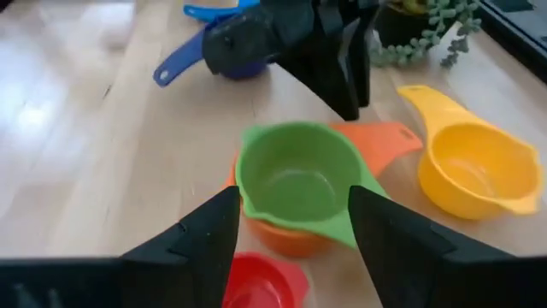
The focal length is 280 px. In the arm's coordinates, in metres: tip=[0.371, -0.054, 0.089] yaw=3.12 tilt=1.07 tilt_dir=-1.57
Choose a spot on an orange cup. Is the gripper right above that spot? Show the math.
Orange cup: pixel (376, 141)
Where the gripper would land: (296, 260)
Gap right in the image: about 0.060 m
Gap up in the image: about 0.076 m
Image right, in the arm's axes = (cos(yaw), sin(yaw)) = (cos(3.12), sin(3.12)) = (-1.000, 0.022)
Image up, in the arm's axes = (-sin(yaw), cos(yaw)) = (-0.022, -1.000)
Move = gap right * image right + gap up * image up = 0.060 * (-1.000, 0.022) + 0.076 * (-0.022, -1.000) = (-0.062, -0.075) m
Goal = tip + move = (0.371, -0.054) + (-0.062, -0.075) = (0.309, -0.129) m
Length of the move = sqrt((-0.062)^2 + (-0.075)^2) = 0.097 m
Lined up (within 0.02 m)? 0.097 >= 0.02, so no
